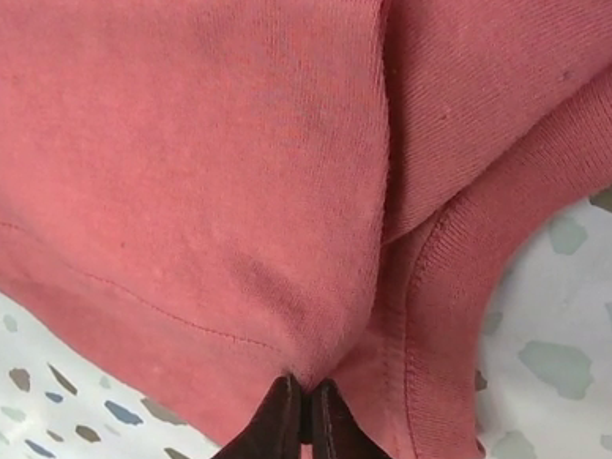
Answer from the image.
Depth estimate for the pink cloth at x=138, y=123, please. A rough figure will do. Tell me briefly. Close to 13 centimeters.
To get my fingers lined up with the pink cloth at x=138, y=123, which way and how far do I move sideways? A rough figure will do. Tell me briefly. Around 4 centimeters to the left.
